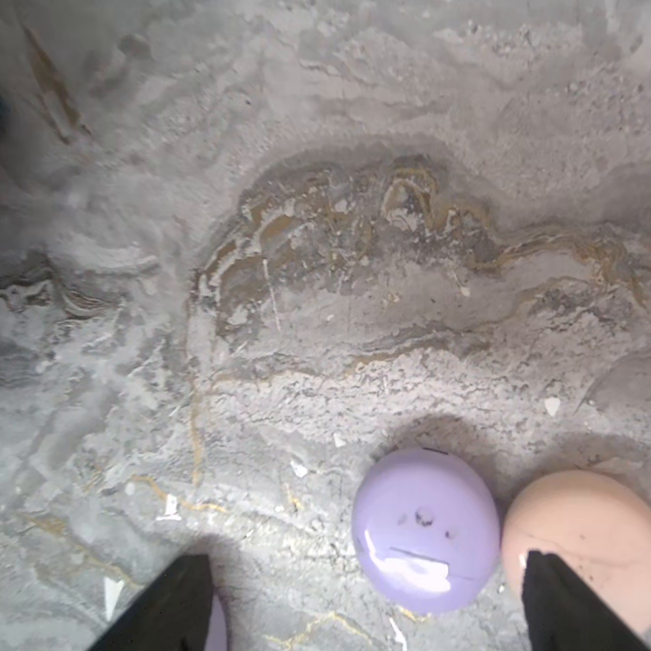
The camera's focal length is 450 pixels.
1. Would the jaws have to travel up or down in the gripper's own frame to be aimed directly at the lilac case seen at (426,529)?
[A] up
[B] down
B
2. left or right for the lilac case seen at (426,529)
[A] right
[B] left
A
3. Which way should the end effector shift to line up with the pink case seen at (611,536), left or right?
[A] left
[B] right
B
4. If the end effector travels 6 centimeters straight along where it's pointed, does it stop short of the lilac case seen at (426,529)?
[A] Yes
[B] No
B
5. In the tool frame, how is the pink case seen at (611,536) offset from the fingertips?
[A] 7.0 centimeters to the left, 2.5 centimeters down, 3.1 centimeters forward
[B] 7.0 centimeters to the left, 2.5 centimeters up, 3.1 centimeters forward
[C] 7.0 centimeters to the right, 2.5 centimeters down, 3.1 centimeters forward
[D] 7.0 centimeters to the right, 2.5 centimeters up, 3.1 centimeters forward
C
